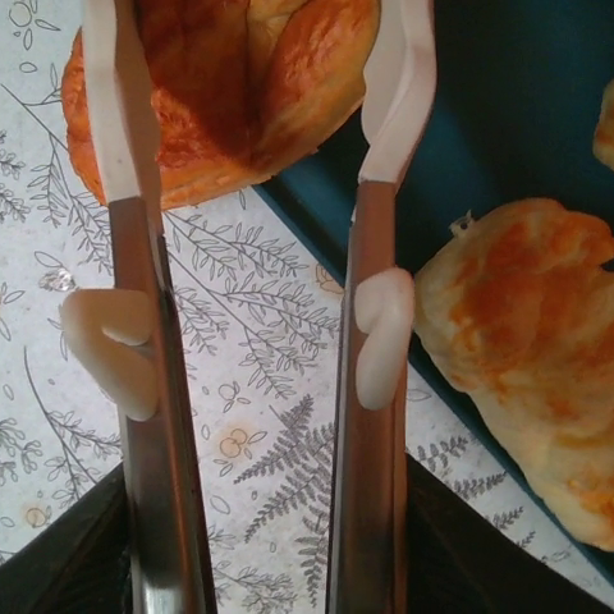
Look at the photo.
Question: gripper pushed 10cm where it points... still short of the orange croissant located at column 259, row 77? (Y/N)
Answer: N.

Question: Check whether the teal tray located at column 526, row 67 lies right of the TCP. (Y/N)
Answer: Y.

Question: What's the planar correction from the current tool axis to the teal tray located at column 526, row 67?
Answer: Right by 0.087m, up by 0.070m.

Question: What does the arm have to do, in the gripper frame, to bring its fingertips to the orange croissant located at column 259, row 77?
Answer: Left by 0.001m, up by 0.068m, forward by 0.075m.

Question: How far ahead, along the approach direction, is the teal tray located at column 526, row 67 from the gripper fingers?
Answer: Roughly 0.110m.

